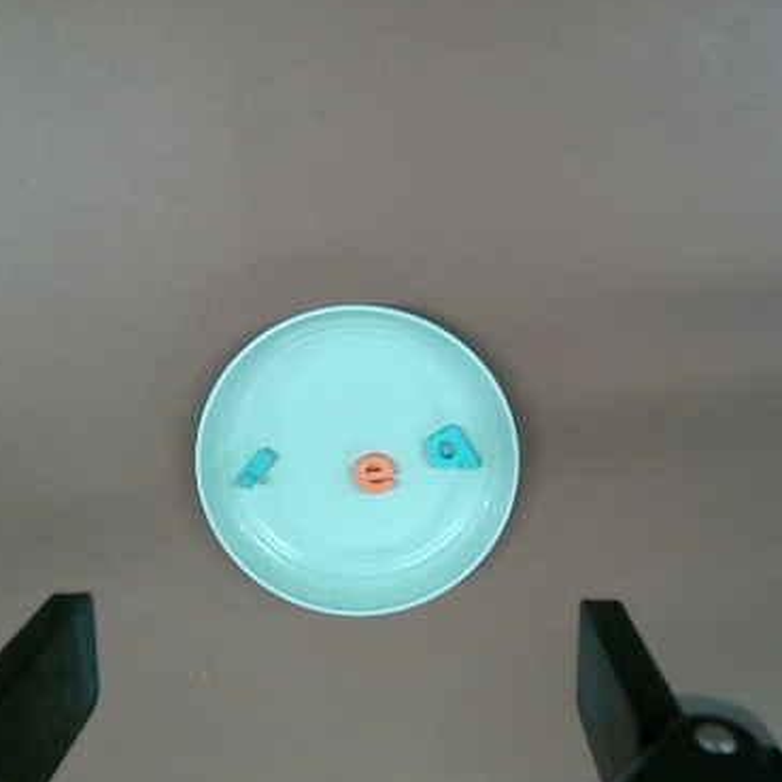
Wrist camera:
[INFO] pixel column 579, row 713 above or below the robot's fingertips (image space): below
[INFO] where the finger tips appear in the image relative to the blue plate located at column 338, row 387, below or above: below
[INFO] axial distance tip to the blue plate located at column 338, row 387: 35.3 cm
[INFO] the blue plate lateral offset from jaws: left by 2.3 cm
